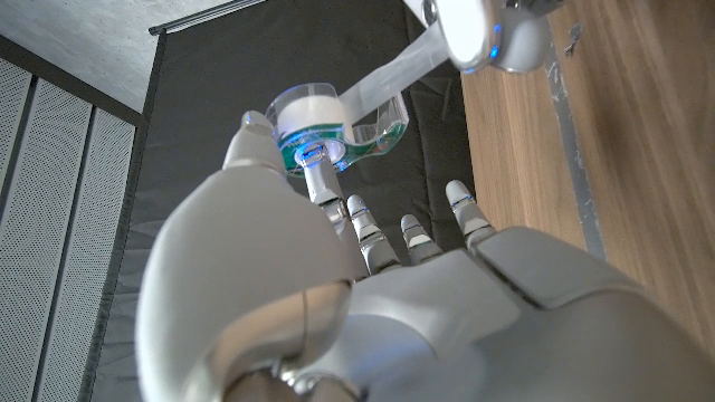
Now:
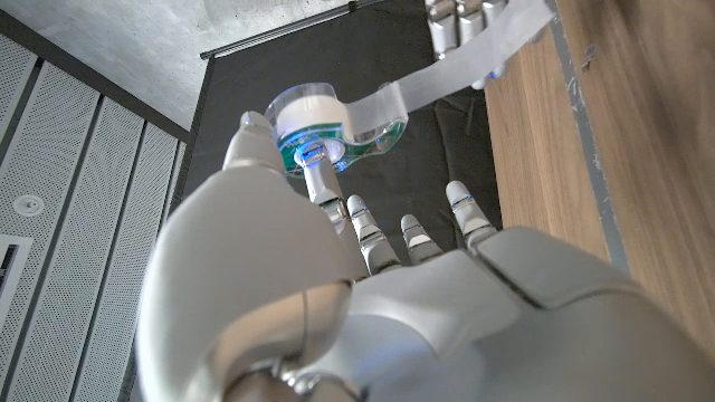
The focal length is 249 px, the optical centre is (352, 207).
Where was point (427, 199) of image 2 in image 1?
[401, 189]
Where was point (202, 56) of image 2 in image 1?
[152, 31]
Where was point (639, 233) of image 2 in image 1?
[624, 243]
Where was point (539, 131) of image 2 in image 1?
[516, 120]
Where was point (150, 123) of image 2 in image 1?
[99, 109]
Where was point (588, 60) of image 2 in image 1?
[572, 43]
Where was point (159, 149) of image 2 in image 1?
[112, 138]
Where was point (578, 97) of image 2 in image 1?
[559, 85]
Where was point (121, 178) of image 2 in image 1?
[68, 172]
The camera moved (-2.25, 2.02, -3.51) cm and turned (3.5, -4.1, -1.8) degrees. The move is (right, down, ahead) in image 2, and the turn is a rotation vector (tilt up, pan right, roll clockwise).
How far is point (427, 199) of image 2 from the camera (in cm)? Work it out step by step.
In image 1: (401, 189)
Lens distortion: small
Without the rotation = (401, 189) rotated by (-3.5, 4.1, 1.8) degrees = (420, 206)
Parallax in x = 420 - 427 = -7 px, too small to triangulate
Estimated depth ≈ 56.6 cm
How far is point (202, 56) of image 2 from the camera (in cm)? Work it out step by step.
In image 1: (152, 31)
Lens distortion: small, but non-square pixels can throw off triangulation
Estimated depth ≈ 93.6 cm
